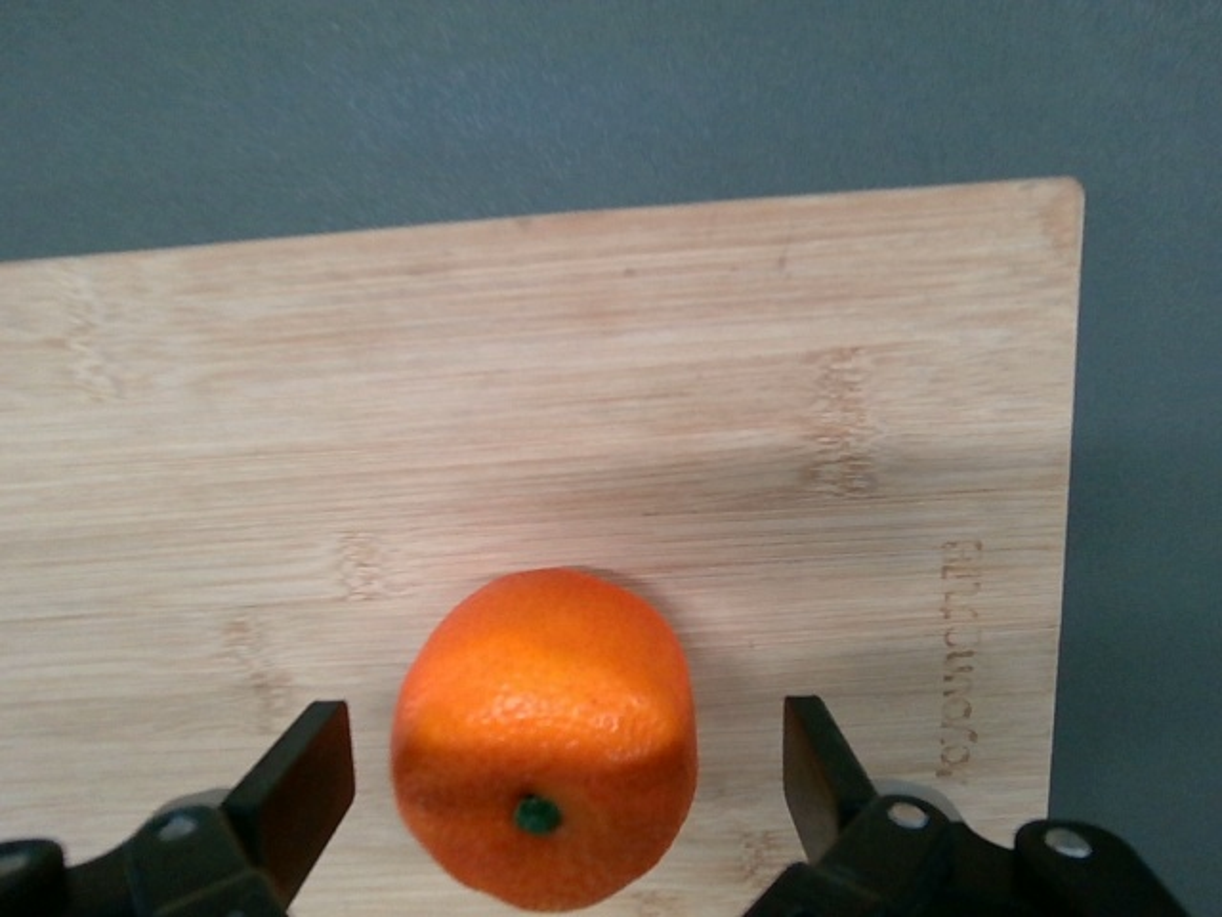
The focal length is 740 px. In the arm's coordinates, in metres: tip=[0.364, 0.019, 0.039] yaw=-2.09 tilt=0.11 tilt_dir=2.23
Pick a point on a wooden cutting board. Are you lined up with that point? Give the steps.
Wooden cutting board: pixel (783, 415)
Going straight down, the gripper lands at: (570, 746)
Gap right in the image ≈ 0.051 m
Gap up in the image ≈ 0.070 m
Image right, in the arm's axes = (cos(yaw), sin(yaw)) = (cos(-2.09), sin(-2.09)) = (-0.496, -0.868)
Image up, in the arm's axes = (-sin(yaw), cos(yaw)) = (0.868, -0.496)
Move = gap right × image right + gap up × image up = 0.051 × (-0.496, -0.868) + 0.070 × (0.868, -0.496) = (0.035, -0.079) m
Goal = tip + move = (0.364, 0.019) + (0.035, -0.079) = (0.399, -0.060) m
Length of the move = √(0.035² + (-0.079)²) = 0.086 m
Lined up (within 0.02 m)? 0.086 ≥ 0.02, so no
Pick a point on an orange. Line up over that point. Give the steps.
Orange: pixel (545, 730)
Going straight down, the gripper lands at: (570, 746)
Gap right in the image ≈ -0.002 m
Gap up in the image ≈ 0.017 m
Image right, in the arm's axes = (cos(yaw), sin(yaw)) = (cos(-2.09), sin(-2.09)) = (-0.496, -0.868)
Image up, in the arm's axes = (-sin(yaw), cos(yaw)) = (0.868, -0.496)
Move = gap right × image right + gap up × image up = -0.002 × (-0.496, -0.868) + 0.017 × (0.868, -0.496) = (0.016, -0.007) m
Goal = tip + move = (0.364, 0.019) + (0.016, -0.007) = (0.380, 0.012) m
Length of the move = √(0.016² + (-0.007)²) = 0.017 m
Lined up already (within 0.02 m)? 0.017 < 0.02, so yes
